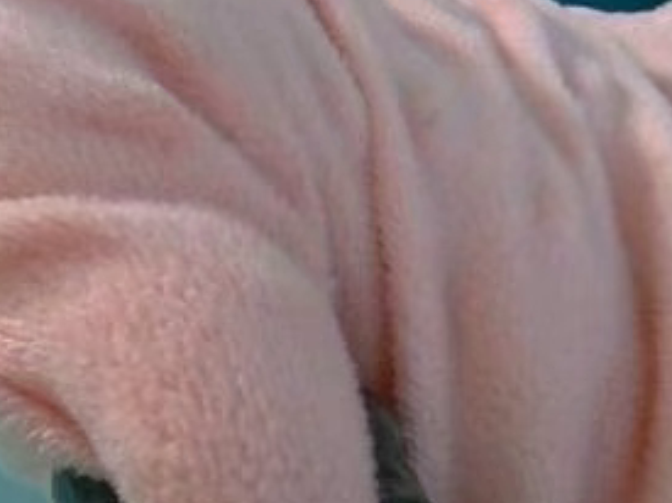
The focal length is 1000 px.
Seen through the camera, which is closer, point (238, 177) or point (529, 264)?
point (238, 177)

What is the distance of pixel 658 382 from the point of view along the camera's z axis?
0.353 ft

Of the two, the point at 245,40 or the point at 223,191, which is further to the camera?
the point at 245,40

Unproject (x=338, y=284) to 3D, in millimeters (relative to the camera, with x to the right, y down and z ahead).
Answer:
(0, 4, 99)

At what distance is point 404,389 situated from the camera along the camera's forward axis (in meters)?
0.09

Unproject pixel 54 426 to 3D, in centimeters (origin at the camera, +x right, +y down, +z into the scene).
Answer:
(-2.1, 1.3, 7.0)

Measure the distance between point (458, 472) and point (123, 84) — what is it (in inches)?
1.84

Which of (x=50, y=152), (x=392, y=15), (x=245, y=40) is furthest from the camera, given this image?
(x=392, y=15)

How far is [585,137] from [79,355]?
8.4cm

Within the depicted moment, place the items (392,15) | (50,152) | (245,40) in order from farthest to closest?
(392,15)
(245,40)
(50,152)

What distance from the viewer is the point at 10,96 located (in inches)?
3.42

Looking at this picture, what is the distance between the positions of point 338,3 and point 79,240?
0.06m

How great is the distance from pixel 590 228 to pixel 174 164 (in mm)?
55

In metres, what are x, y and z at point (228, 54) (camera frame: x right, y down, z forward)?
(-0.011, -0.020, 0.104)

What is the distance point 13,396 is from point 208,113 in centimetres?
3.6

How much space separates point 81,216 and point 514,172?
0.06 metres

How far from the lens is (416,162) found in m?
0.12

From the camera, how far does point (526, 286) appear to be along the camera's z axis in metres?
0.11

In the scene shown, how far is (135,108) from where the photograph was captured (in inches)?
3.49

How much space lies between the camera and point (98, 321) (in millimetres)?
69

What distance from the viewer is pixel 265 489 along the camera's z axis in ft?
0.20

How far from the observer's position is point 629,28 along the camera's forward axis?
0.600 feet

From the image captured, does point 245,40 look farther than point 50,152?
Yes
